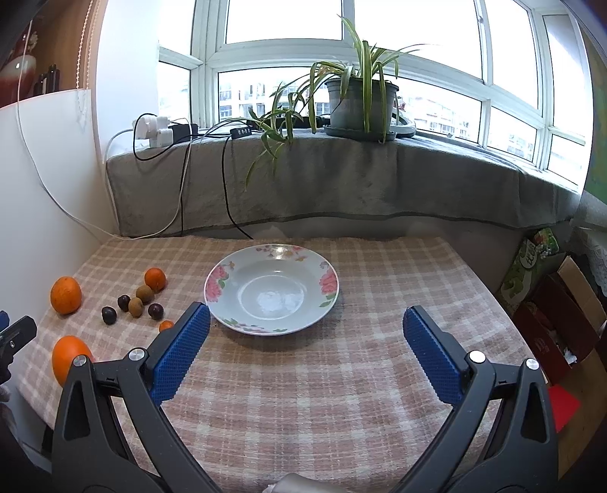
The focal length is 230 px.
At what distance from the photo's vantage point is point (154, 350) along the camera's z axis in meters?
0.065

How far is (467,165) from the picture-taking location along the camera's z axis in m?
0.396

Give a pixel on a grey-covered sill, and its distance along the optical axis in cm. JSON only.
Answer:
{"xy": [342, 182], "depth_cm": 42.1}

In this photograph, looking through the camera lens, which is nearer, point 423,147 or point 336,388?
point 336,388

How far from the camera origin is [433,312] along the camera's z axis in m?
0.283

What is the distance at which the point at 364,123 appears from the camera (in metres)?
0.353

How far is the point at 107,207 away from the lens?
1.391 ft

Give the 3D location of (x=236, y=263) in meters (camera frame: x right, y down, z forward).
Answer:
(-0.105, 0.036, 0.346)

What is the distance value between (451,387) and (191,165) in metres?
0.484

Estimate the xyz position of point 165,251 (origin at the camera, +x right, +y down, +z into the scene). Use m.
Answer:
(-0.278, 0.024, 0.408)

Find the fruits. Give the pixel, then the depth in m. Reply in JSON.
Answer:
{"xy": [146, 296], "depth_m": 0.289}

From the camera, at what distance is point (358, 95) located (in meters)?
0.355

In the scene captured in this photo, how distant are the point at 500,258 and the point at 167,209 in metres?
0.915

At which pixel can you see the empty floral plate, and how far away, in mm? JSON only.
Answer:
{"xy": [271, 305], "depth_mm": 301}

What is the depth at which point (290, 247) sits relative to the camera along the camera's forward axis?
37.3 cm

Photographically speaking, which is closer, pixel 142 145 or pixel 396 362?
pixel 396 362

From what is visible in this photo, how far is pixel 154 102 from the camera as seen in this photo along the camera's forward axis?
1.796ft

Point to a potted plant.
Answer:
(360, 102)

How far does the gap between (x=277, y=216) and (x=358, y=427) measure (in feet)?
1.273

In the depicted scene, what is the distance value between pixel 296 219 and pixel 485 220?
46.9 cm

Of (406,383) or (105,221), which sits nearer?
(406,383)
